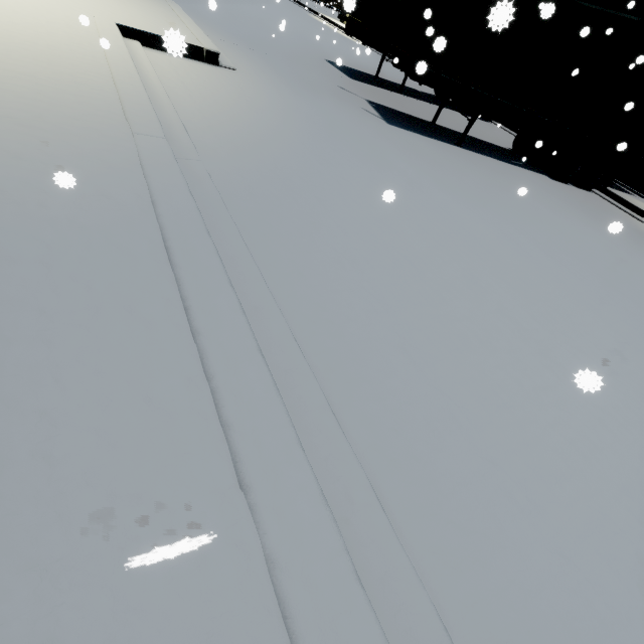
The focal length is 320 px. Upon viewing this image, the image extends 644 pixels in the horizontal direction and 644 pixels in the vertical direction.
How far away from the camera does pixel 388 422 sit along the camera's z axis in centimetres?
237

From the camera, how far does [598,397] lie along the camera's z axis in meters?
3.39

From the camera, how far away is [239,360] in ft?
6.42

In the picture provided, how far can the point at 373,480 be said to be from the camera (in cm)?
205

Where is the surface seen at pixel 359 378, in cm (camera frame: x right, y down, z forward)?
(30, 45, 256)

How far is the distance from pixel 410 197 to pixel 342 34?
26.3m

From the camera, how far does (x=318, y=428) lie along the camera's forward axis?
207 centimetres

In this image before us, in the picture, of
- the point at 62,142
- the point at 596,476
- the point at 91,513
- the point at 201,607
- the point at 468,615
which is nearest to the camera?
the point at 201,607

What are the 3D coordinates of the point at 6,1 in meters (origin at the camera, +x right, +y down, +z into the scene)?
(-4.94, -5.02, 5.04)

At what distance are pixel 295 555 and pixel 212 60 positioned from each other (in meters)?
9.37

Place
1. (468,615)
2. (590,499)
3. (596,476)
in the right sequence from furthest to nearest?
(596,476) > (590,499) > (468,615)

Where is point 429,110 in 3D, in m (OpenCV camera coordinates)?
(4.30, -8.49, 12.91)

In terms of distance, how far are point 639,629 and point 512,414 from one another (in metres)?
1.39

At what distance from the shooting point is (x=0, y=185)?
2352mm

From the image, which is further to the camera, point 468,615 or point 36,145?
point 36,145

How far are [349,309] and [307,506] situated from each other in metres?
1.88

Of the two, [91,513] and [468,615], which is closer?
[91,513]

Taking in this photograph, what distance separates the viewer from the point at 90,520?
50.9 inches

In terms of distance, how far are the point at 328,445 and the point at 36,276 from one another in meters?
2.06

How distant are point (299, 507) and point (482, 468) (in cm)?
153

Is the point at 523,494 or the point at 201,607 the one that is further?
the point at 523,494

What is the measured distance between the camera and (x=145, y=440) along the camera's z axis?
5.09ft

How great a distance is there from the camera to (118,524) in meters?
1.31
